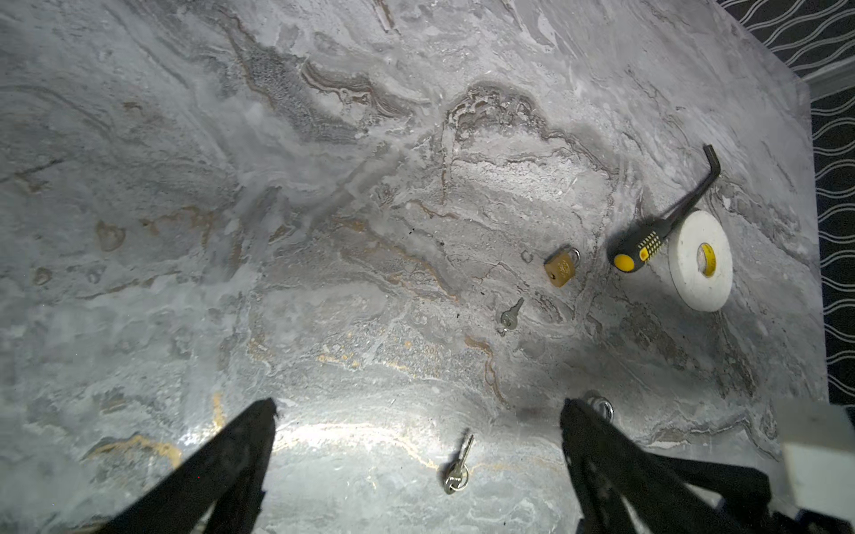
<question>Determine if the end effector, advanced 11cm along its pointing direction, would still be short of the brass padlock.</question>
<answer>Yes</answer>
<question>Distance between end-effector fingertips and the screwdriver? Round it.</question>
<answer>Around 31cm</answer>
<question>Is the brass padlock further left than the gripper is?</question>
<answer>No</answer>
